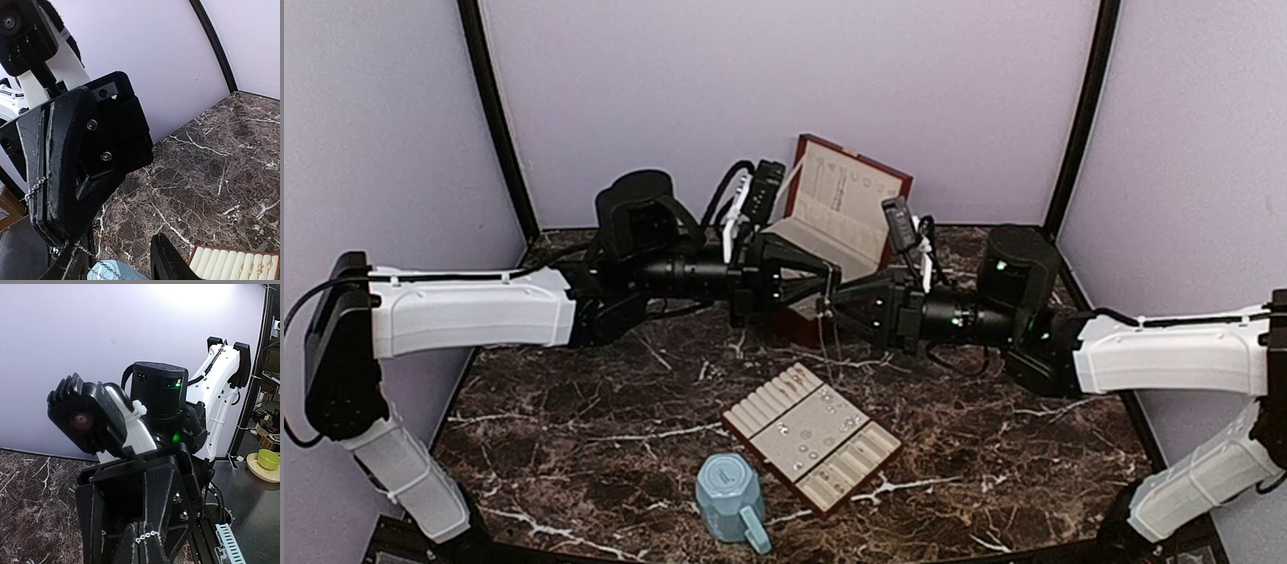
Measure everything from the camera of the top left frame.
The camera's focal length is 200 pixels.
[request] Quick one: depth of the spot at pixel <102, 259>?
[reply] 40.5 centimetres
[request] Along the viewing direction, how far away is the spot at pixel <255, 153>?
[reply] 44.9 centimetres
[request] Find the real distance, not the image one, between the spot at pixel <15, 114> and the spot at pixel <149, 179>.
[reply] 42.1 centimetres
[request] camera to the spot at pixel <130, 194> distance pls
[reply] 56.4 centimetres
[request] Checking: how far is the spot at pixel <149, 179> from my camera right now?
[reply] 58.7 centimetres
